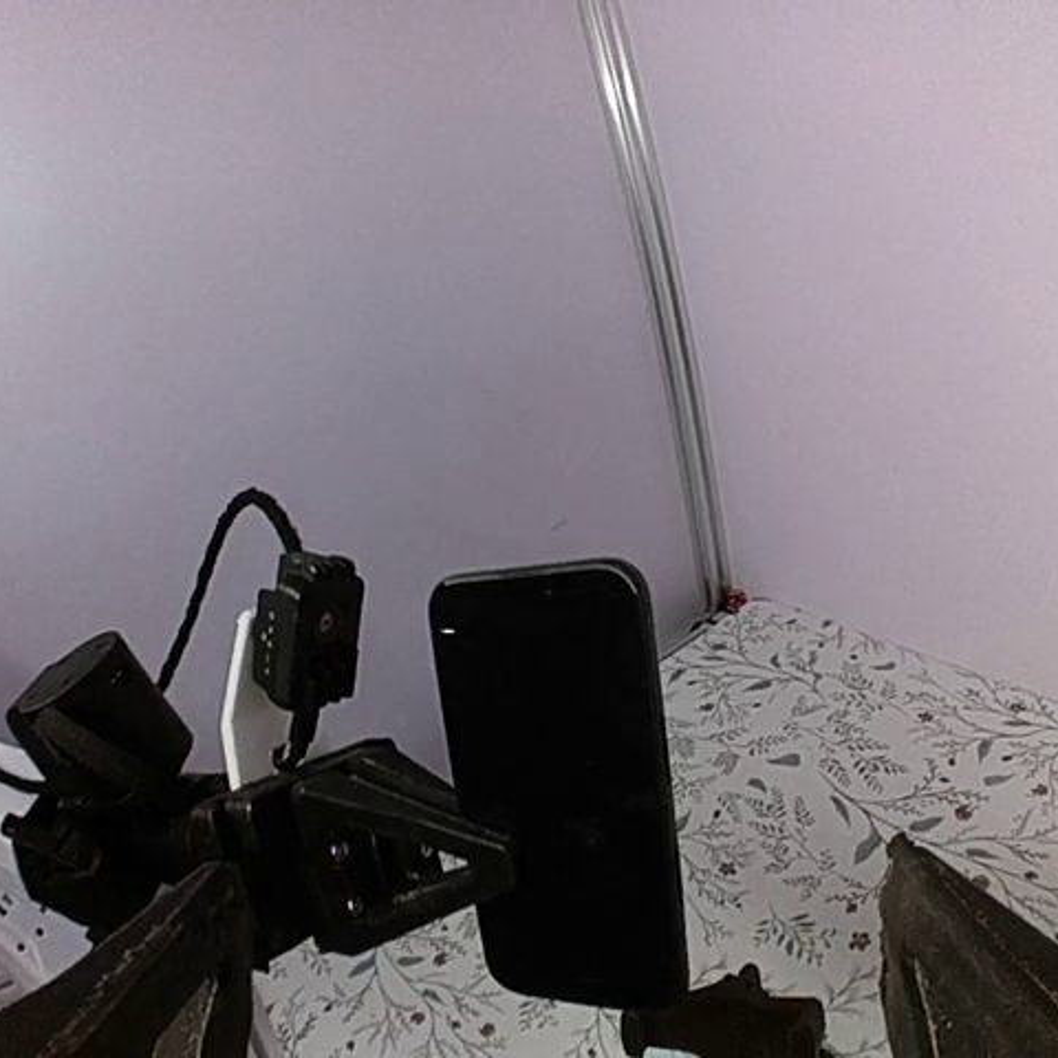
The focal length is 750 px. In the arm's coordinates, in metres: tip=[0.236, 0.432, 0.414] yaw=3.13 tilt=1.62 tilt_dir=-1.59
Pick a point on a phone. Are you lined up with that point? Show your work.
Phone: at (543, 649)
Where the gripper would land if it went straight down: below the picture
Offset right in the picture: about -0.011 m
Offset up in the picture: about 0.117 m
Picture right, in the arm's axes = (cos(yaw), sin(yaw)) = (cos(3.13), sin(3.13)) = (-1.000, 0.012)
Picture up, in the arm's axes = (-sin(yaw), cos(yaw)) = (-0.012, -1.000)
Move = offset right * picture right + offset up * picture up = -0.011 * (-1.000, 0.012) + 0.117 * (-0.012, -1.000) = (0.010, -0.117) m
Target = tip + move = (0.236, 0.432) + (0.010, -0.117) = (0.246, 0.315) m
Length of the move = sqrt(0.010^2 + (-0.117)^2) = 0.117 m
Lined up (within 0.02 m)? 0.117 >= 0.02, so no
